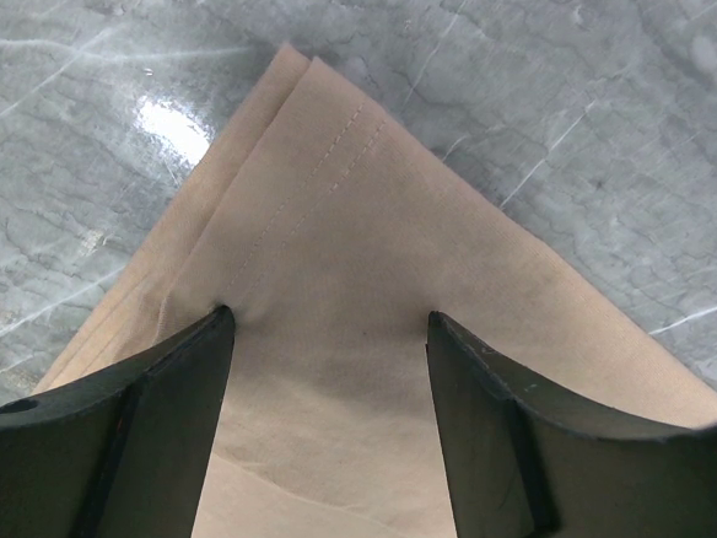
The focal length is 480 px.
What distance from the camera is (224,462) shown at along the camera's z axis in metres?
0.179

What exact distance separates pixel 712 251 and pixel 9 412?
0.598 ft

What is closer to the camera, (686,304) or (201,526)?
(686,304)

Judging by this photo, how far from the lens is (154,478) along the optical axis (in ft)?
0.299

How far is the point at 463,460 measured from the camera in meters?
0.104

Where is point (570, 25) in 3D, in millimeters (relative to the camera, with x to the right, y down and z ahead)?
(53, -61, 119)

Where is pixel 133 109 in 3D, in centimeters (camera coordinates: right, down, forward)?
(-6.0, -4.2, 12.4)

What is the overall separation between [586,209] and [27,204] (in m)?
0.162

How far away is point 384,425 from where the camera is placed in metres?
0.175

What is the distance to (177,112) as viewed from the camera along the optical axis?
12.5cm

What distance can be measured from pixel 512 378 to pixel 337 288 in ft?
0.231

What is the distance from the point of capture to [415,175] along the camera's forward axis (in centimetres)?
13.5

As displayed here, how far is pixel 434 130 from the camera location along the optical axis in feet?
0.426

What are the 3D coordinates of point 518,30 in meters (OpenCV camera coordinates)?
(0.040, -0.060, 0.120)

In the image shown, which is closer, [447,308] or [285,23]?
[285,23]

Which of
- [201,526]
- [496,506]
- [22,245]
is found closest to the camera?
[496,506]

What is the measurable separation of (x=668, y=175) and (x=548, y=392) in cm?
9.0

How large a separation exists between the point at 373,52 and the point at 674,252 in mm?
110

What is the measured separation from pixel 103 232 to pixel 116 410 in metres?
0.080

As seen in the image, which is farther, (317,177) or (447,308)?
(447,308)

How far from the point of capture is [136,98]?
0.123m

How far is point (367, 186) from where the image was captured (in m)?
0.136

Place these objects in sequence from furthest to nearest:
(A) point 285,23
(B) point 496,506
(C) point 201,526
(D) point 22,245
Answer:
(C) point 201,526 → (D) point 22,245 → (A) point 285,23 → (B) point 496,506
